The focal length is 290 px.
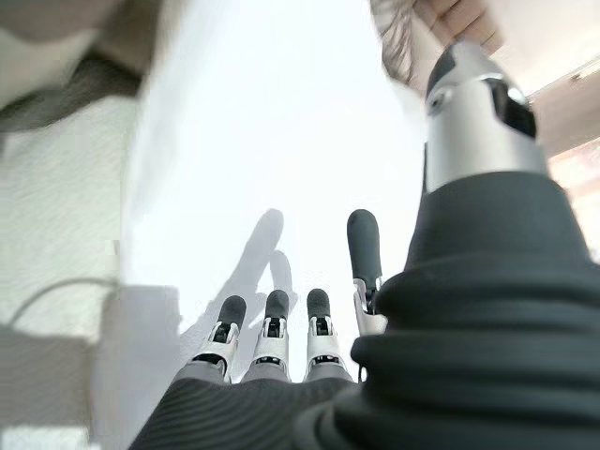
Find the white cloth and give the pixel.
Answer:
(271, 141)

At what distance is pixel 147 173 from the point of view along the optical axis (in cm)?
21.2

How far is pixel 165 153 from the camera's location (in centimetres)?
21.6

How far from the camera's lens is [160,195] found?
0.705 feet

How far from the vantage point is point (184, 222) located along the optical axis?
0.731 ft
